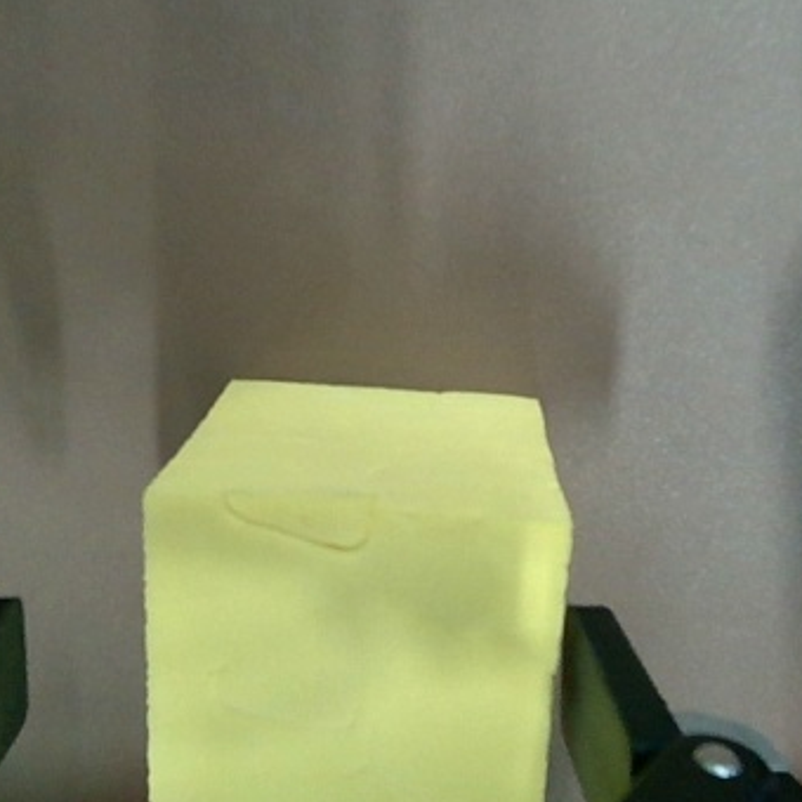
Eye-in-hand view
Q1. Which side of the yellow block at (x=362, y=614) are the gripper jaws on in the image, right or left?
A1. left

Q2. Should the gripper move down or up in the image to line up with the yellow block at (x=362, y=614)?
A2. up

